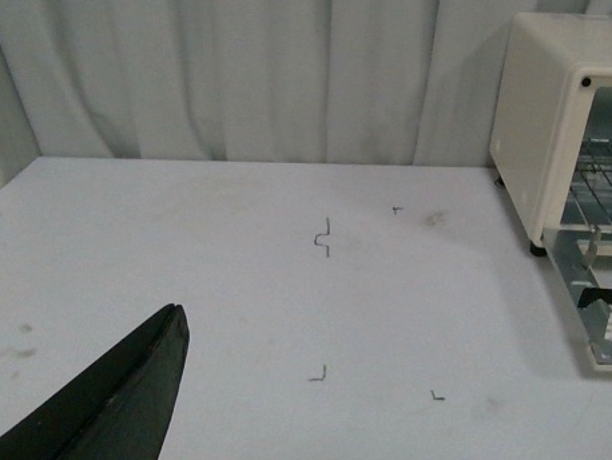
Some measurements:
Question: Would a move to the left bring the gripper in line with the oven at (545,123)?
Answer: No.

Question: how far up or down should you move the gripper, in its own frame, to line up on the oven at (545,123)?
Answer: 115 mm down.

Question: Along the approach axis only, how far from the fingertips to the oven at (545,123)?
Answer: 374 mm.

